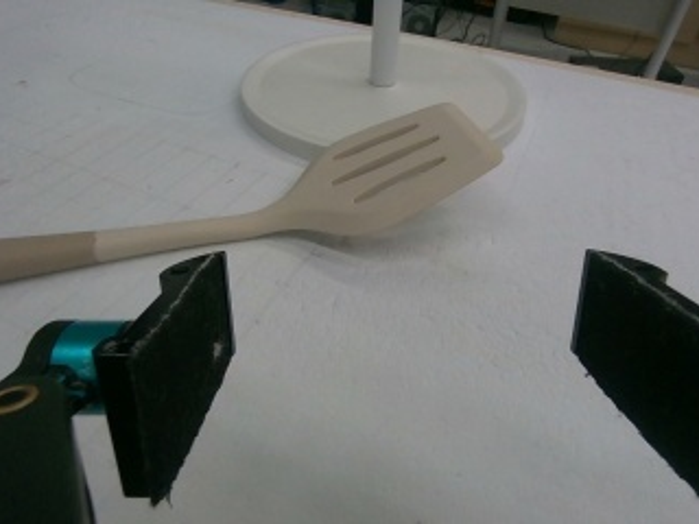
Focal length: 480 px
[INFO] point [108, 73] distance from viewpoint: 382 mm.
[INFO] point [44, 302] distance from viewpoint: 203 mm.
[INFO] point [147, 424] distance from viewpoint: 68 mm.
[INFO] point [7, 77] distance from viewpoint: 371 mm.
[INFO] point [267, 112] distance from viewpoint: 308 mm.
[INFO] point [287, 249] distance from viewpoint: 229 mm.
